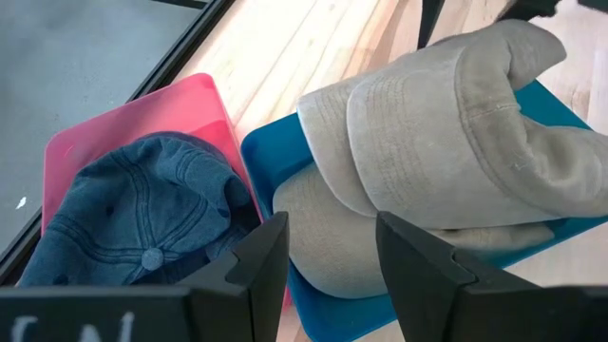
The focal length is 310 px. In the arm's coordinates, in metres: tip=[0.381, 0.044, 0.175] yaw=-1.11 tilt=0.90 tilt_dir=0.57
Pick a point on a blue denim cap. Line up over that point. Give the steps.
Blue denim cap: pixel (142, 223)
Where the gripper would land: (348, 299)
Gap right in the picture ≈ -0.171 m
Gap up in the picture ≈ 0.059 m
Picture right, in the arm's axes = (cos(yaw), sin(yaw)) = (cos(-1.11), sin(-1.11)) = (0.445, -0.896)
Picture up, in the arm's axes = (-sin(yaw), cos(yaw)) = (0.896, 0.445)
Move = gap right × picture right + gap up × picture up = -0.171 × (0.445, -0.896) + 0.059 × (0.896, 0.445) = (-0.023, 0.179) m
New position = tip + move = (0.381, 0.044) + (-0.023, 0.179) = (0.358, 0.223) m
Length of the move = √((-0.023)² + 0.179²) = 0.180 m
Lined up before the move (within 0.02 m)? 0.180 ≥ 0.02, so no
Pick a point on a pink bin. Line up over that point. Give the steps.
Pink bin: pixel (123, 119)
Where the gripper would land: (348, 299)
Gap right in the picture ≈ -0.229 m
Gap up in the picture ≈ 0.183 m
Picture right, in the arm's axes = (cos(yaw), sin(yaw)) = (cos(-1.11), sin(-1.11)) = (0.445, -0.896)
Picture up, in the arm's axes = (-sin(yaw), cos(yaw)) = (0.896, 0.445)
Move = gap right × picture right + gap up × picture up = -0.229 × (0.445, -0.896) + 0.183 × (0.896, 0.445) = (0.062, 0.287) m
New position = tip + move = (0.381, 0.044) + (0.062, 0.287) = (0.443, 0.331) m
Length of the move = √(0.062² + 0.287²) = 0.294 m
Lined up before the move (within 0.02 m)? 0.294 ≥ 0.02, so no
